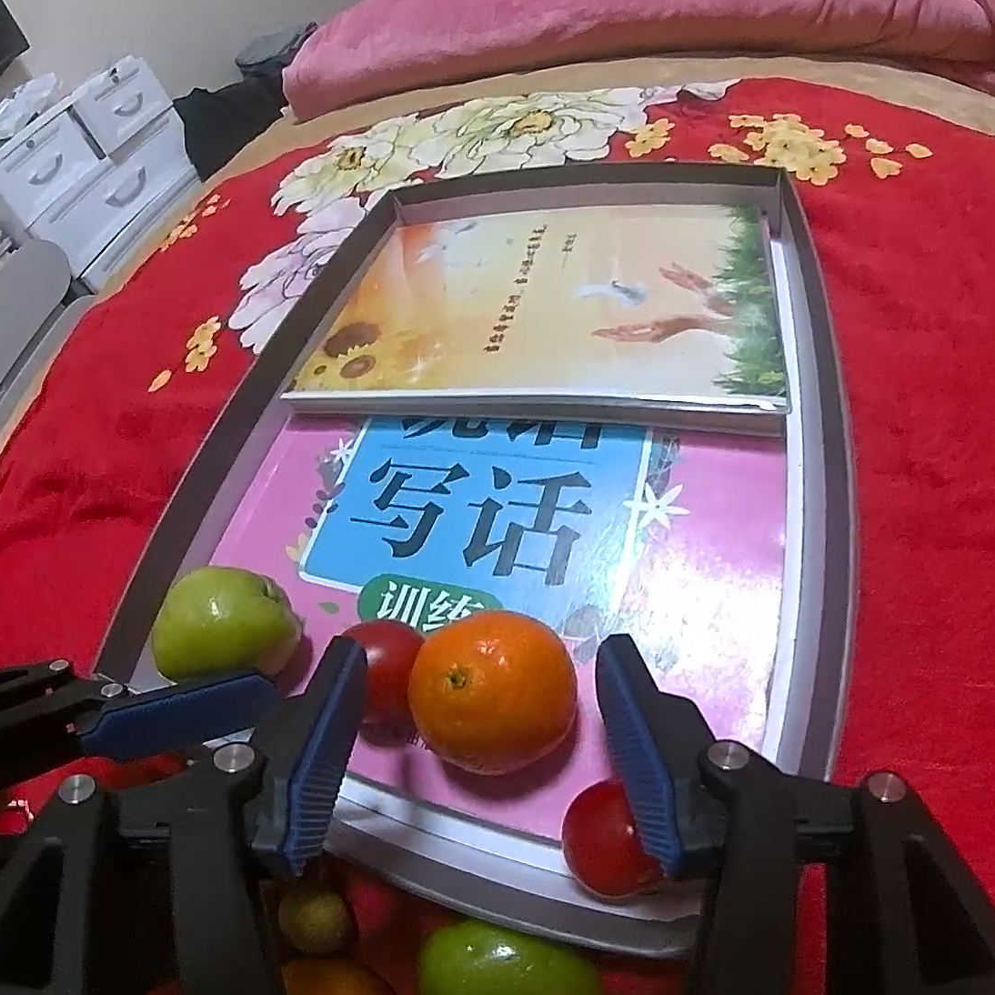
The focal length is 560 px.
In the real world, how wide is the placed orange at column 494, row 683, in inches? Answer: I'd estimate 1.6 inches.
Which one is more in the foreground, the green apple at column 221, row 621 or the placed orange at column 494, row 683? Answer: Should be the placed orange.
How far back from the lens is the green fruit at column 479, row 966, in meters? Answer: The camera is 0.094 meters from the green fruit at column 479, row 966.
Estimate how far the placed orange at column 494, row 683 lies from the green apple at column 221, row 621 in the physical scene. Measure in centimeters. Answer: Roughly 9.0 centimeters.
